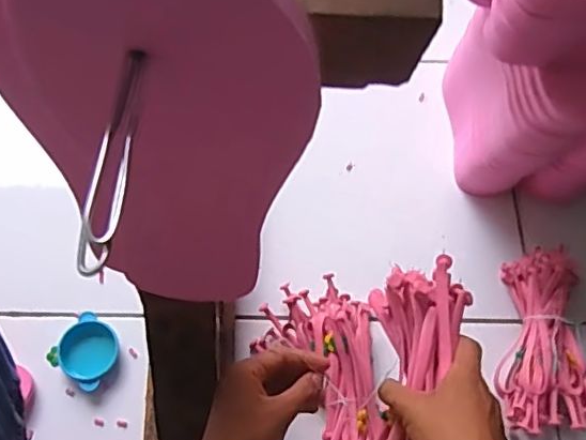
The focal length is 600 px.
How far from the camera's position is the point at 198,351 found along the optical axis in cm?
50.9

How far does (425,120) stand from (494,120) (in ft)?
0.630

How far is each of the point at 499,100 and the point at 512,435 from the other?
37.5 centimetres

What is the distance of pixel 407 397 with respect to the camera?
46.2 cm

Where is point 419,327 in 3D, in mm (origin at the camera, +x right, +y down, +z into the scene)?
(103, 89, 507)

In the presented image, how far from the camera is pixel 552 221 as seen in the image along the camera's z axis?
816 mm

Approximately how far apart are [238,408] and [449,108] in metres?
0.568

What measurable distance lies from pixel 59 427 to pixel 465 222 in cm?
56.4

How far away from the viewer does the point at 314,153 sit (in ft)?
2.719

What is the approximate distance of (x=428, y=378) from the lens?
1.629ft

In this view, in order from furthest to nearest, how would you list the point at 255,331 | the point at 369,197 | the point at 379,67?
the point at 369,197, the point at 255,331, the point at 379,67

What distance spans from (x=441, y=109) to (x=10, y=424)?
70.0cm

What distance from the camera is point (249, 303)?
72.8cm

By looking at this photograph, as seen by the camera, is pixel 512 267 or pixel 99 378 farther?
pixel 512 267

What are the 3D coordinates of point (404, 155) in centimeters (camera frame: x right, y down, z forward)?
(15.2, -8.8, 85.0)

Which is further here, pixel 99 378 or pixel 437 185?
pixel 437 185

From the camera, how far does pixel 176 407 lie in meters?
0.538

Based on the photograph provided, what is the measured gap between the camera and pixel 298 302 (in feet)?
2.322

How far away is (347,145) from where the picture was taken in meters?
0.845

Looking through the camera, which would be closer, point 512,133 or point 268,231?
point 512,133

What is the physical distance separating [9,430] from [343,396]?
36.8 centimetres

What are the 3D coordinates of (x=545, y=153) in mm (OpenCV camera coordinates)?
(278, -73, 696)

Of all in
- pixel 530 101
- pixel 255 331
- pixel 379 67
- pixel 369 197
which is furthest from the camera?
pixel 369 197
